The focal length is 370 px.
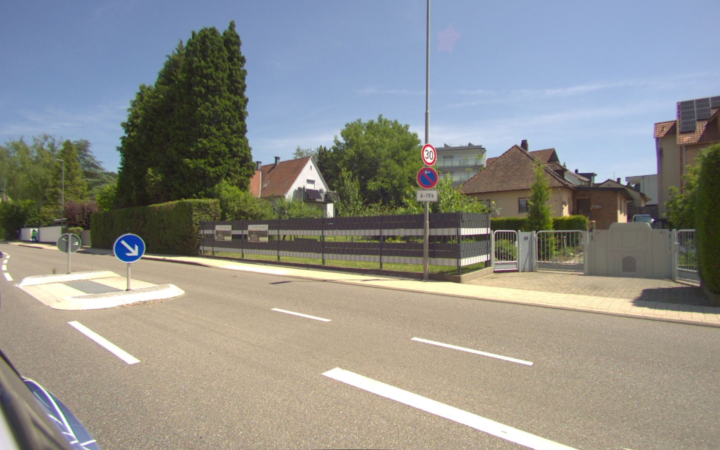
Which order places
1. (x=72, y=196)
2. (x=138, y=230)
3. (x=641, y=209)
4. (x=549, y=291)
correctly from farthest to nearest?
(x=72, y=196), (x=641, y=209), (x=138, y=230), (x=549, y=291)

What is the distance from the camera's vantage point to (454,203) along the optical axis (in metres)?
13.3

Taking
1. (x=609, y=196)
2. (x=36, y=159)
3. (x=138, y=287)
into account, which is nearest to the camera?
(x=138, y=287)

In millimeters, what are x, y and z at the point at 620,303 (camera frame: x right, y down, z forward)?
(4936, 1438, 6955)

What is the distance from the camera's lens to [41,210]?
5324 centimetres

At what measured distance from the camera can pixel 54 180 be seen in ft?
150

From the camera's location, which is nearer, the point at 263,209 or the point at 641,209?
the point at 263,209

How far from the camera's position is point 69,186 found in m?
46.0

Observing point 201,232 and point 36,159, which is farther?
point 36,159

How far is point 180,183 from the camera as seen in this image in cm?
2217

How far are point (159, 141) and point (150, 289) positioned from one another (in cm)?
1720

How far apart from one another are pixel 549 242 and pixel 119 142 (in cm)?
3002

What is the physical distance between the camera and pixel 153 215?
21543 mm

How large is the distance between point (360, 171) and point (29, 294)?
3934 cm

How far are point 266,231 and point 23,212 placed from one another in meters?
61.7

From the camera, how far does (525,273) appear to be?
39.2 ft

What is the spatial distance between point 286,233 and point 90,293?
6623mm

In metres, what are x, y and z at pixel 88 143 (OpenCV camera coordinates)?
(-45.29, -13.26, 63.73)

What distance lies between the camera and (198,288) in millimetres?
9868

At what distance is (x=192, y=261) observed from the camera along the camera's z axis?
16.8m

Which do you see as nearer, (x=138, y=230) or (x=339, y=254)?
(x=339, y=254)

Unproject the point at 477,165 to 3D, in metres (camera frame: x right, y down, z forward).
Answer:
(19.20, -8.87, 58.30)

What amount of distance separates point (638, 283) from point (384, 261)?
6.48 metres
